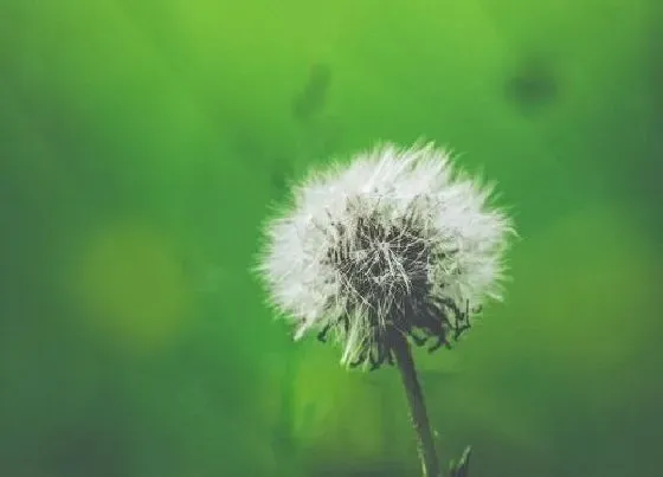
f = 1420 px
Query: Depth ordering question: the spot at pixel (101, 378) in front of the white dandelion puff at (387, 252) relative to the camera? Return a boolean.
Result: False
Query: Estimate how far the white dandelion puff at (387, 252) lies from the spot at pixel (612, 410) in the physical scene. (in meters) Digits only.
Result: 0.068
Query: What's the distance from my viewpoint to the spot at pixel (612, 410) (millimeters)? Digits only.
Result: 254
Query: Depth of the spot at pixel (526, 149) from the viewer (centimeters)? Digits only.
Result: 25.9
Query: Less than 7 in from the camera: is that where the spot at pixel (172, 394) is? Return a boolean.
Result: False
